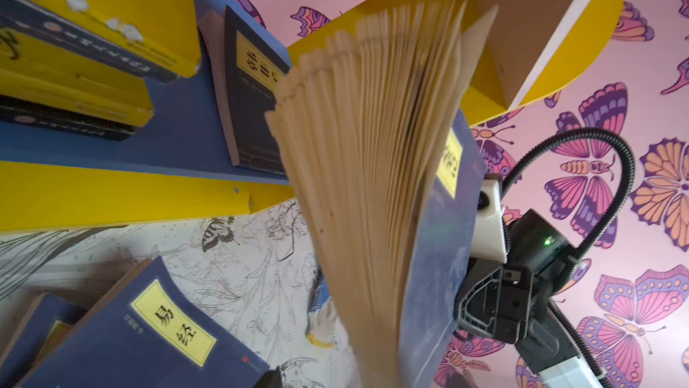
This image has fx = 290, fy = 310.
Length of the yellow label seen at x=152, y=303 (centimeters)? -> The maximum extent of the yellow label seen at x=152, y=303 is roughly 8.6 centimeters.
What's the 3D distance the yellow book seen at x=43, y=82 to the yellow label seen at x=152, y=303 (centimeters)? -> The direct distance between the yellow book seen at x=43, y=82 and the yellow label seen at x=152, y=303 works out to 20.5 centimeters.
